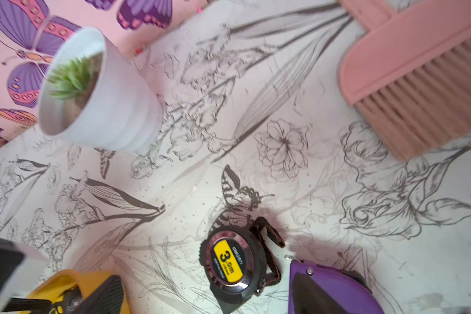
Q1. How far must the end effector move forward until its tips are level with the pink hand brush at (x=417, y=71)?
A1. 12.4 centimeters.

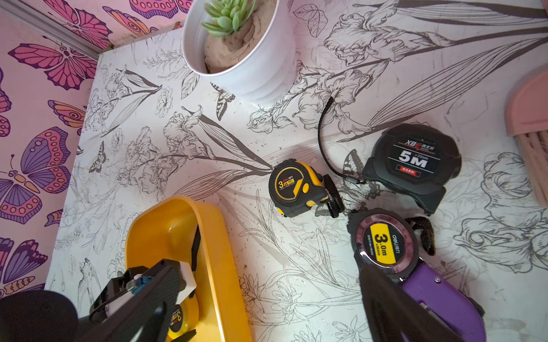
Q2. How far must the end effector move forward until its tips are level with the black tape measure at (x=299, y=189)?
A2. 12.7 centimeters.

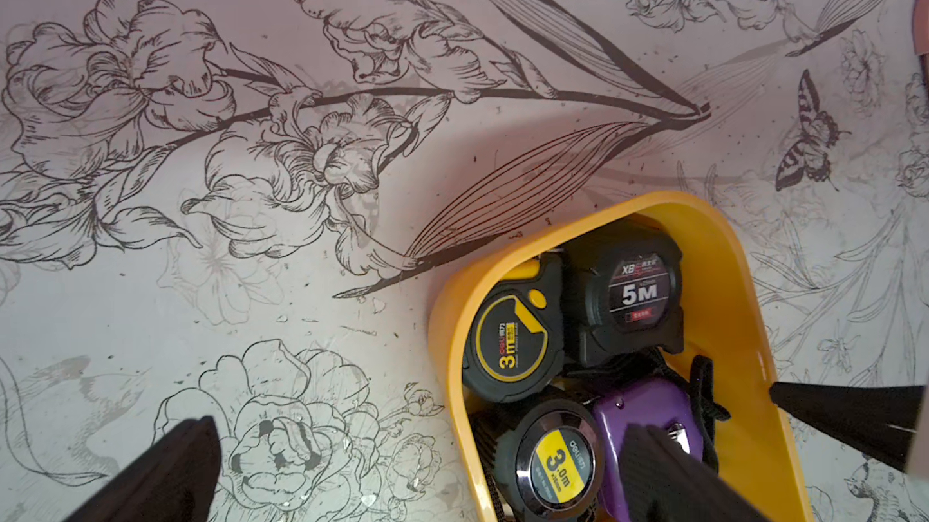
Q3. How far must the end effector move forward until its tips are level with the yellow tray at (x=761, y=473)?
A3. 9.2 centimeters.

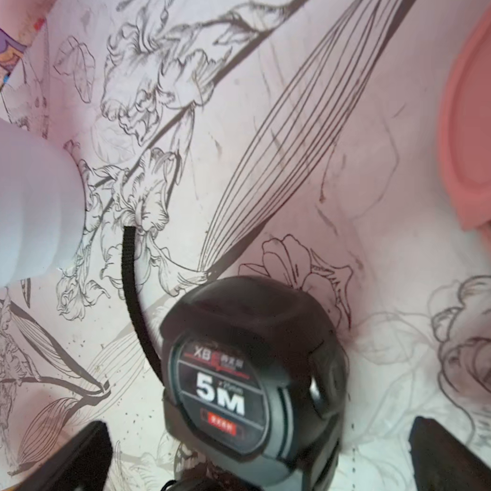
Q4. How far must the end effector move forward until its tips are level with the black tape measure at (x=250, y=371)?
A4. 1.2 centimeters.

